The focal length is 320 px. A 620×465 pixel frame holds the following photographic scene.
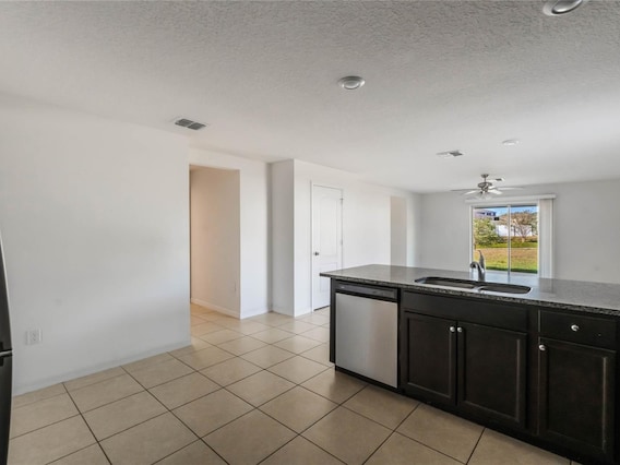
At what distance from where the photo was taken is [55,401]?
2446mm

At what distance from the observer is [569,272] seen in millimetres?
6545

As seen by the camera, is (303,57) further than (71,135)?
No

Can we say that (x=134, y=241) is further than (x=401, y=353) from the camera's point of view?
Yes

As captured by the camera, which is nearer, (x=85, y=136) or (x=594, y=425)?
(x=594, y=425)

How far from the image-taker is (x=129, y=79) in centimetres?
222

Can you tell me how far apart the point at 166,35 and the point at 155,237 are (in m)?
2.14

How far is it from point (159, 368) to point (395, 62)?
10.6 feet

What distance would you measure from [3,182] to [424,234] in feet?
27.7

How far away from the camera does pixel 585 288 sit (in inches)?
84.0

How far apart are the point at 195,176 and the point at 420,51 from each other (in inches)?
175

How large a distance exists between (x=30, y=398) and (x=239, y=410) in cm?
165

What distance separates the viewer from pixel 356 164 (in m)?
4.95

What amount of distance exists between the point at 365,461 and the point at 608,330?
1492mm

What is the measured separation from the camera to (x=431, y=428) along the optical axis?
2.10m

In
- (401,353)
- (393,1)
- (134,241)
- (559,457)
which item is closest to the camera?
(393,1)

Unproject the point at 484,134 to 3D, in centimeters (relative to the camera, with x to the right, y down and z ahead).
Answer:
(183, -102, 334)

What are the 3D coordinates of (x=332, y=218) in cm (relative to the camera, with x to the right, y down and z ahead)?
(38, -23, 544)

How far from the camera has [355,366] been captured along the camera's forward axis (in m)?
2.78

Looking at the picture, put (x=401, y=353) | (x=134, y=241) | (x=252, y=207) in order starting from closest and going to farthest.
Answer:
(x=401, y=353) < (x=134, y=241) < (x=252, y=207)

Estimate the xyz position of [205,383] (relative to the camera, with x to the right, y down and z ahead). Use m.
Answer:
(-0.89, 1.29, 2.73)

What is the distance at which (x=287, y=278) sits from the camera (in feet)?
15.8

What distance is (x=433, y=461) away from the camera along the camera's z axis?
1810mm
